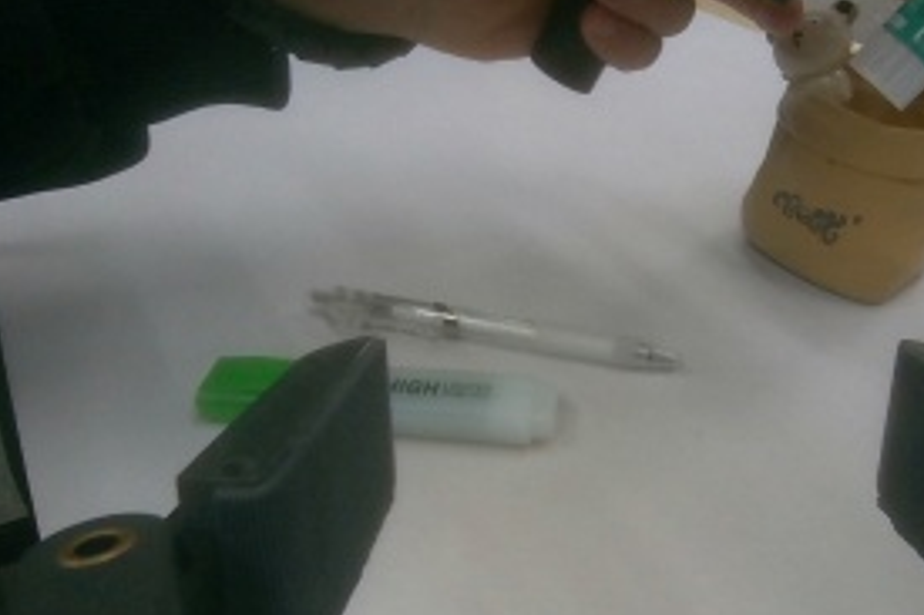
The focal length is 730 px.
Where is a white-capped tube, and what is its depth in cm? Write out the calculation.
Location: (468, 408)
Endpoints: (475, 374), (475, 441)
Span in pixels = 441 - 374 = 67 px
Real span ~ 2.2 cm
Distance = focal length * real span / span in pixels = 730 * 2.2 / 67 = 24.0 cm
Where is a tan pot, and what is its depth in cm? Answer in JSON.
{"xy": [865, 173], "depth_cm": 26.5}
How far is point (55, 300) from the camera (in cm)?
29.7
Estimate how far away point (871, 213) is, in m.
0.272
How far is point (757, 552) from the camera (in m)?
0.211
